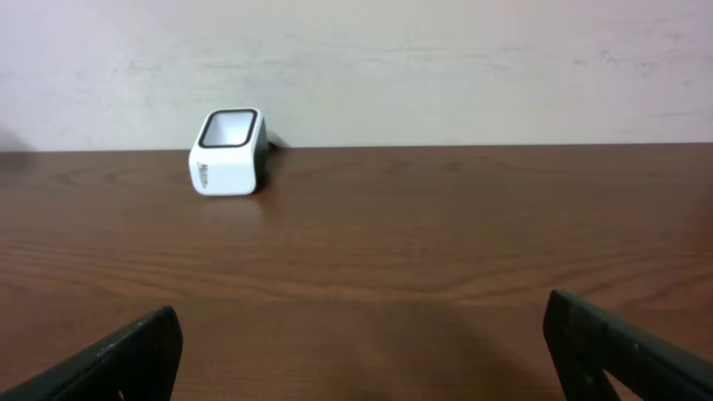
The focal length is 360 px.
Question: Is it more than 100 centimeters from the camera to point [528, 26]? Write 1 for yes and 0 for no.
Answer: 0

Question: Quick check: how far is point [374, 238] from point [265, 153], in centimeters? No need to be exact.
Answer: 25 centimeters.

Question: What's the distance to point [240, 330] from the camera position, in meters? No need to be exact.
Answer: 0.30 meters.

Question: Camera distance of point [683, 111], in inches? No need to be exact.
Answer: 21 inches.

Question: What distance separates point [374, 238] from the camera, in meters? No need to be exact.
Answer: 0.40 meters.

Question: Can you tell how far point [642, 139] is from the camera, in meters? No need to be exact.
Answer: 0.56 meters.

